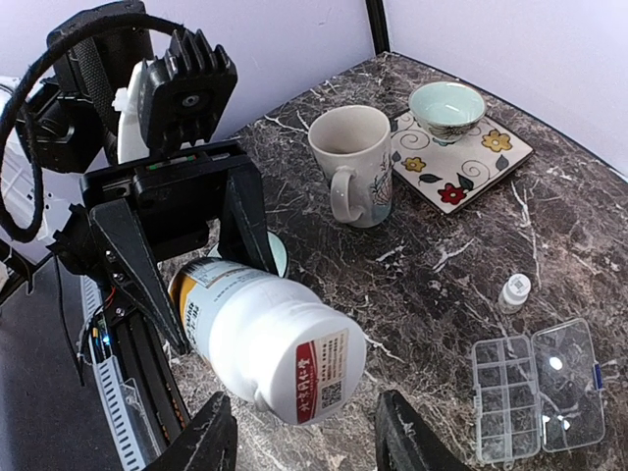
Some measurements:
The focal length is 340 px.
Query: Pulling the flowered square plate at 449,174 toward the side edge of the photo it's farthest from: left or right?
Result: Left.
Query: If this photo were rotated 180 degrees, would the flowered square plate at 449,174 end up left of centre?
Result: Yes.
